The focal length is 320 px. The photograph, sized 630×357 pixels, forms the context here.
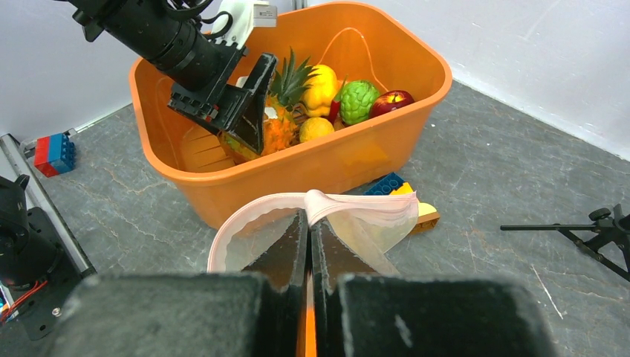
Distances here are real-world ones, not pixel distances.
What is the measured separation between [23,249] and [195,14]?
0.33 meters

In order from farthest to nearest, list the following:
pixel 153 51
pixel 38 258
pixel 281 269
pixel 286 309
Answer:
pixel 38 258, pixel 153 51, pixel 281 269, pixel 286 309

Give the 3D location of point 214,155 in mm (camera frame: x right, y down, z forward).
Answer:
(-160, -40, 519)

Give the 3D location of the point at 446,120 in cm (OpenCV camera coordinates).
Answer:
(24.6, -10.8, 58.9)

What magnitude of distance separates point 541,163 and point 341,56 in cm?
38.3

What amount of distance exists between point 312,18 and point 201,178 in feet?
1.16

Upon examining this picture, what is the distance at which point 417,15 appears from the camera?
0.68m

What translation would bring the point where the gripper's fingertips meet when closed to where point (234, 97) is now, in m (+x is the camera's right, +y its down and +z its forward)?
(-0.083, -0.104, 0.193)

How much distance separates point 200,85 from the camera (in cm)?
33.3

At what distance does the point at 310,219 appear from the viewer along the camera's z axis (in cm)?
12.8

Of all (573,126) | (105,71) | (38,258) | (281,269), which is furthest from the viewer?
(105,71)

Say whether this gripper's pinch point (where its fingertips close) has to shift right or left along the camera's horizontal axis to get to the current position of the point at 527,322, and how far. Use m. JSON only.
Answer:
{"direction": "right", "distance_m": 0.023}

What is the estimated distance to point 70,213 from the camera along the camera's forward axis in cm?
47.9

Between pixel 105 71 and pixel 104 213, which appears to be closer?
pixel 104 213

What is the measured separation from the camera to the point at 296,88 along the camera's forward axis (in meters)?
0.49

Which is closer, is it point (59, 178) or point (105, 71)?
point (59, 178)

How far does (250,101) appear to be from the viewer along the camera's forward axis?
1.149 ft

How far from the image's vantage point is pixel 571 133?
0.57 meters

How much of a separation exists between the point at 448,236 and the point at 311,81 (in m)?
0.32

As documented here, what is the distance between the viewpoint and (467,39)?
0.63 m

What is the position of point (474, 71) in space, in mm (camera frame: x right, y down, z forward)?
(329, -221, 653)

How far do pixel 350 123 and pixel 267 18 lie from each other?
0.21 metres

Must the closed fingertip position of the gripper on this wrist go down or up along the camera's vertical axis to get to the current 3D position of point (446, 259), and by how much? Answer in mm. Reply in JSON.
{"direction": "down", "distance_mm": 90}

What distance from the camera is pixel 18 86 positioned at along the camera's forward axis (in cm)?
55.3

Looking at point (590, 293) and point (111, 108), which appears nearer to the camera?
point (590, 293)

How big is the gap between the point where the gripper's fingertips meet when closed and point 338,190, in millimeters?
308

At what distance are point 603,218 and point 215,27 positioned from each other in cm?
51.7
